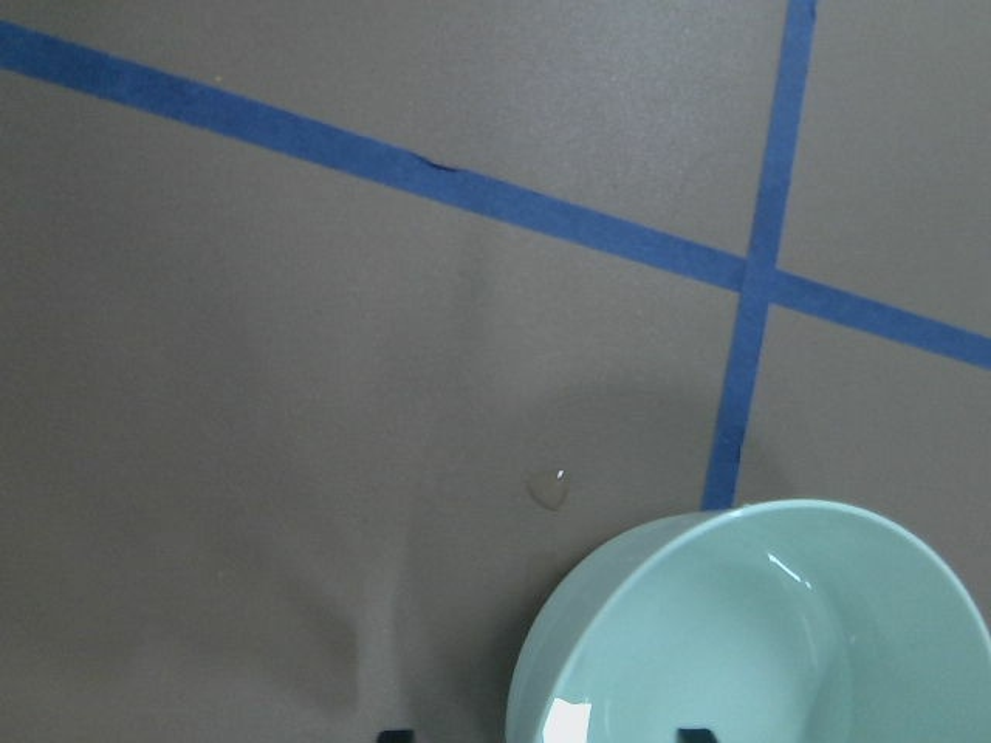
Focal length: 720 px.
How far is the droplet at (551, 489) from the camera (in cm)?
18.5
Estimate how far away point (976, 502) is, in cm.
22.1
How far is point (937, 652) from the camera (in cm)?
17.3
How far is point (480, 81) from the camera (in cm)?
18.1
